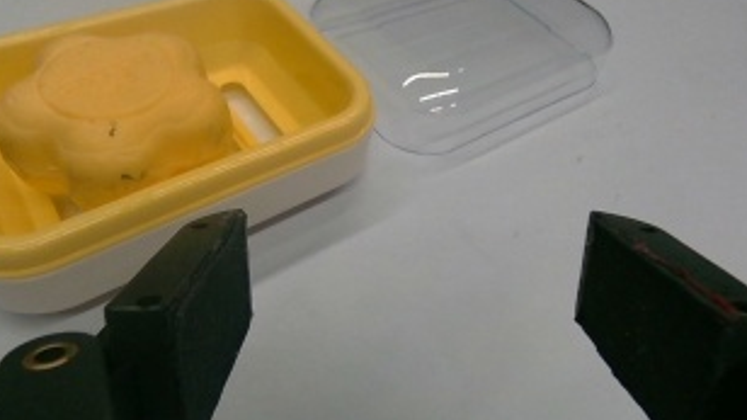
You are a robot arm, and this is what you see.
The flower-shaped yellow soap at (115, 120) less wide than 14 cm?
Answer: yes
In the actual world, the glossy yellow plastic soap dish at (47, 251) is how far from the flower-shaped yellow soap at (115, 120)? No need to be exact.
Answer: 4 cm
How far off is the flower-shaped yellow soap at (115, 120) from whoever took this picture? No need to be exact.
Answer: 14 cm
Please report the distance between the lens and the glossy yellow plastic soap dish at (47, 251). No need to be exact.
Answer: 13 cm
